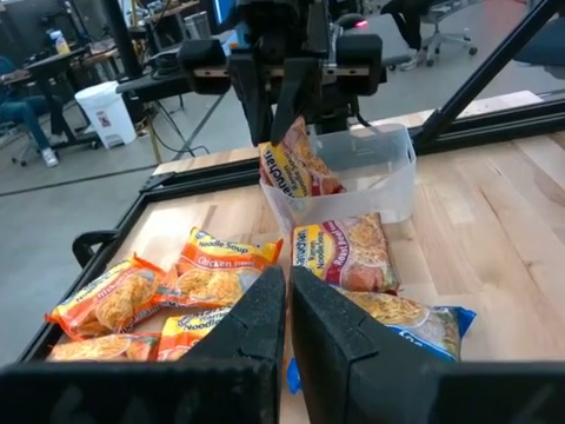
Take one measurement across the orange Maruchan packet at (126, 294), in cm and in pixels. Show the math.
Real size ~ 13.0 cm
Edge pixels: (68, 335), (161, 270)
Apparent size = sqrt((161 - 68)**2 + (335 - 270)**2) = 113 px
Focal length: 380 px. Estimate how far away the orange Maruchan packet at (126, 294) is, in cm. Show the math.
Distance from the camera = focal length * real size / apparent size = 380 * 13.0 / 113 = 43.7 cm
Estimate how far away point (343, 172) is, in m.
0.624
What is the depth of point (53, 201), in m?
3.177
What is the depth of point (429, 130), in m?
0.584
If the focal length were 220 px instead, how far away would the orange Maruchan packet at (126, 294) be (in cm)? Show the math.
Distance from the camera = focal length * real size / apparent size = 220 * 13.0 / 113 = 25.3 cm
